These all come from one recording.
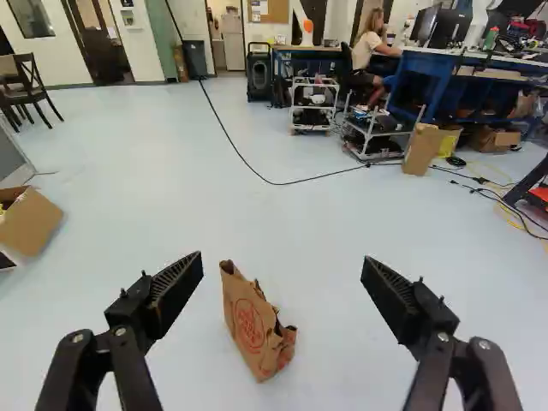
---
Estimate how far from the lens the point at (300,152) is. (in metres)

2.42 m

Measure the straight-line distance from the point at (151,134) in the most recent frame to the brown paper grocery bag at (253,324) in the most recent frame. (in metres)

3.02 m

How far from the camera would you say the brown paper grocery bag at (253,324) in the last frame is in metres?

0.77 m

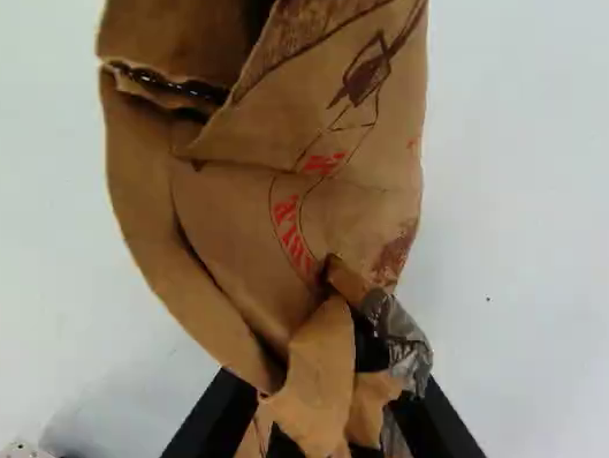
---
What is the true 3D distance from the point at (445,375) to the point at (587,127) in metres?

0.45 m

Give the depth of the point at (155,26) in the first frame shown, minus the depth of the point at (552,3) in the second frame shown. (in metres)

4.38 m

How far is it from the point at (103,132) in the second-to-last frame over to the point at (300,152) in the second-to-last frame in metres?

2.77 m

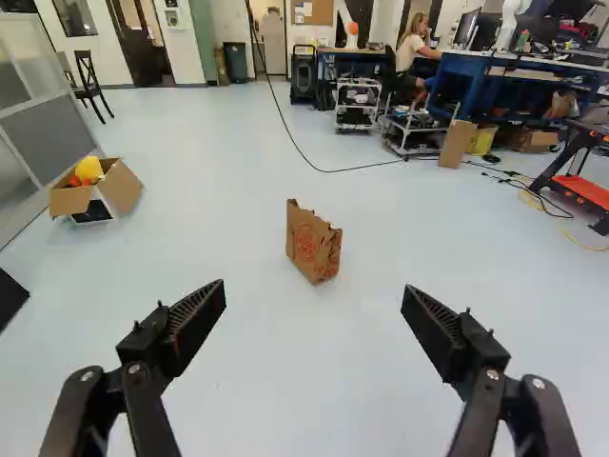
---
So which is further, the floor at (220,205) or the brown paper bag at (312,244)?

the floor

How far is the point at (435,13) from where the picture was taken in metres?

5.54 m

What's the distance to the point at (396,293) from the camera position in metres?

1.22 m

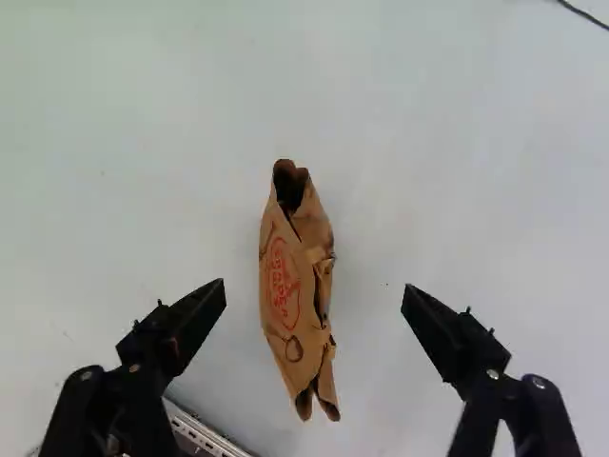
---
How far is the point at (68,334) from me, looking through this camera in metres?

0.61 m

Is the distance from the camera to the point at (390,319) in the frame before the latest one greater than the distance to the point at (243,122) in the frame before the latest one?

no

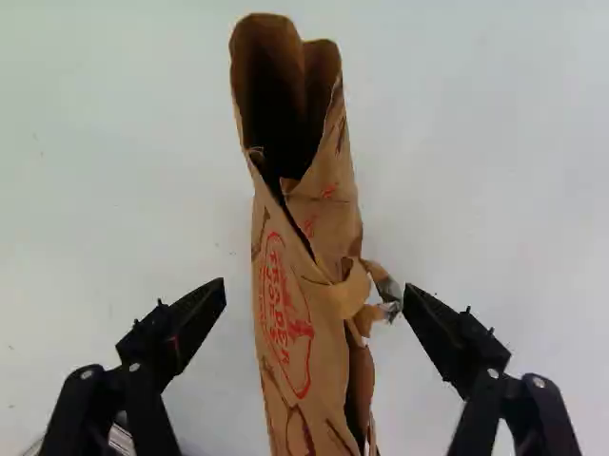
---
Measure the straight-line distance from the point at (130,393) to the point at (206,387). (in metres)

0.50 m

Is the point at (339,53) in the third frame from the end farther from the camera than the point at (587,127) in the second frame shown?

yes

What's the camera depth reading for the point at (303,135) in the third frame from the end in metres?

3.18 m

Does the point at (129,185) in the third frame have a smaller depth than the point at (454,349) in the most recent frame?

no

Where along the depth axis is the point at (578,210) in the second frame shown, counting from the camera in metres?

0.40 m

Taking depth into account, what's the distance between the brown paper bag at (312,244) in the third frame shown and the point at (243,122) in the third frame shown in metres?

3.22 m

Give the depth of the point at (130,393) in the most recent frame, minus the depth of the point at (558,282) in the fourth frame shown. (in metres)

-0.64 m

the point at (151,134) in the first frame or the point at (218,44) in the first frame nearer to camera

the point at (151,134) in the first frame

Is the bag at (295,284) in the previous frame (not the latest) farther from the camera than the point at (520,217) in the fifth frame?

no

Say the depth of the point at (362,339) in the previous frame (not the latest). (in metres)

0.68 m

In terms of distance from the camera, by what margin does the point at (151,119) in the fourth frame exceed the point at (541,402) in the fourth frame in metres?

0.52 m

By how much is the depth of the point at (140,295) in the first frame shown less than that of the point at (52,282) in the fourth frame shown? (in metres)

0.48 m

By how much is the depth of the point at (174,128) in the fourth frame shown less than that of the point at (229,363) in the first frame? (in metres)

0.23 m

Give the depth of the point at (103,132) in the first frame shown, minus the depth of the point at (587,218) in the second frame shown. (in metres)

2.42 m

